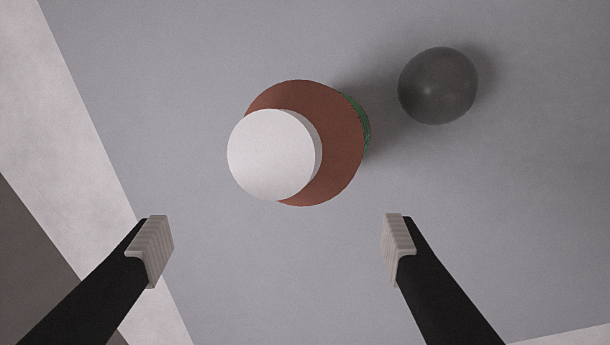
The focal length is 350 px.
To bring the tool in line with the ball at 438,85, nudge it right.
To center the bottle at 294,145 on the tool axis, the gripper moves 0.006 metres right and 0.023 metres up.
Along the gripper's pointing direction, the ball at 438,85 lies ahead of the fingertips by 0.087 metres.
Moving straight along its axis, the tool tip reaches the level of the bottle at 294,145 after 0.014 metres.
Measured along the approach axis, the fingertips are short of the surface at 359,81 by 0.137 metres.
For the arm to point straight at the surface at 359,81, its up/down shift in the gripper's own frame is 0.015 metres up.
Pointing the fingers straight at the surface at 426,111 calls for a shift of 0.073 metres right and 0.011 metres up.
